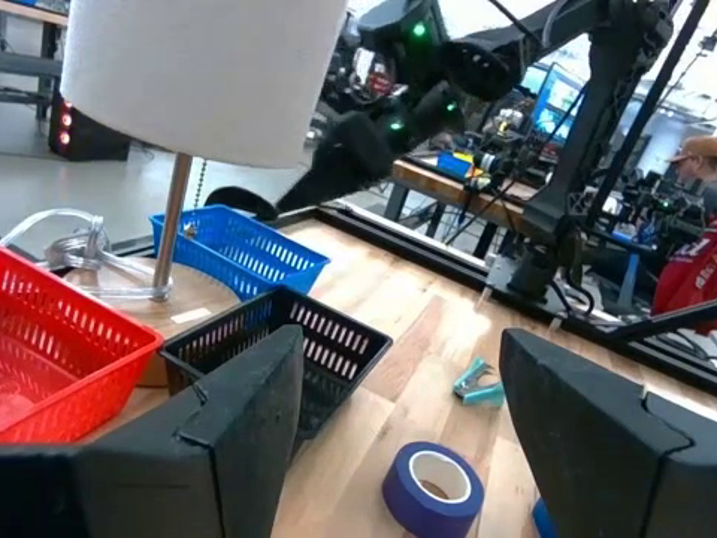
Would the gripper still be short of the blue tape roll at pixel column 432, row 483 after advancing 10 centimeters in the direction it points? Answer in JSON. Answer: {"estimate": true}
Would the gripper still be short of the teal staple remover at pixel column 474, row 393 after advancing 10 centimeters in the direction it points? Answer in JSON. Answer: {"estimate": true}
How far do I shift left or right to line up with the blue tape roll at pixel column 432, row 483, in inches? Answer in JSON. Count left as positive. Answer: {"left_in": -1.5}
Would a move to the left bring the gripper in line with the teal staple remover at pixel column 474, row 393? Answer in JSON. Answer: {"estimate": false}
